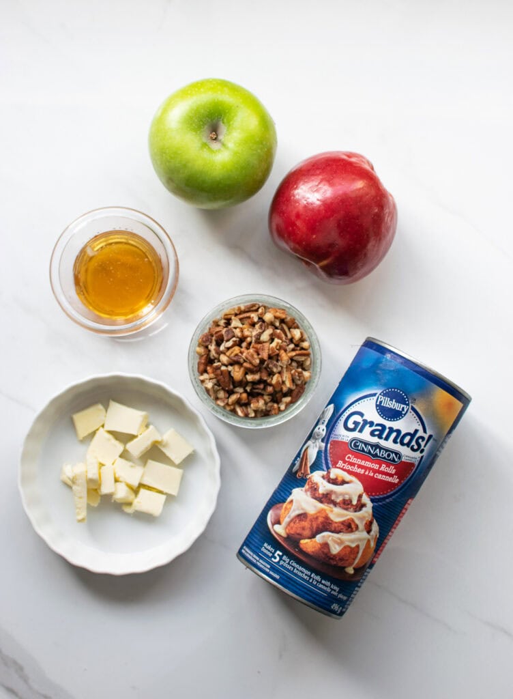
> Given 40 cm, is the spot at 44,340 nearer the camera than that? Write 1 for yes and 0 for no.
0
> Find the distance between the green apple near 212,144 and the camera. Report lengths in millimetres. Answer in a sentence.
In camera coordinates, the green apple near 212,144 has a depth of 536 mm.
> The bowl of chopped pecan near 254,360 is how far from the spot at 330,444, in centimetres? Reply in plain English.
Straight-line distance, the spot at 330,444 to the bowl of chopped pecan near 254,360: 6.7 cm.
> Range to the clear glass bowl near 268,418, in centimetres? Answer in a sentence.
The clear glass bowl near 268,418 lies at roughly 56.1 cm from the camera.
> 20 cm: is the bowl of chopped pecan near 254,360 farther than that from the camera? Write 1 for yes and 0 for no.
1
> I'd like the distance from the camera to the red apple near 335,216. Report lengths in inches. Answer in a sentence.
The red apple near 335,216 appears at a camera distance of 21.3 in.
